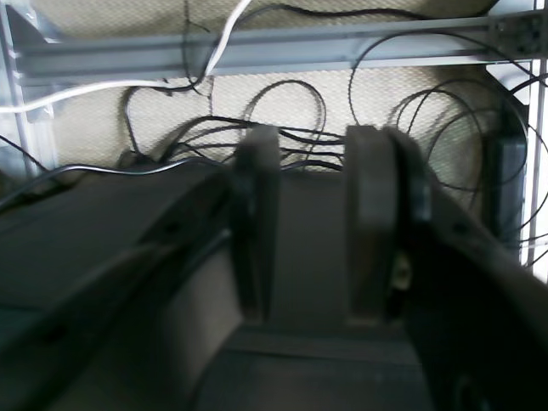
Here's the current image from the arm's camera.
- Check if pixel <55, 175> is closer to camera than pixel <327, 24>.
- no
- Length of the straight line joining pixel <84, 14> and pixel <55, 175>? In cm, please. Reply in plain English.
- Around 27.5 cm.
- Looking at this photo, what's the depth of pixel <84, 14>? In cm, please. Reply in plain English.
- Looks like 73.4 cm.
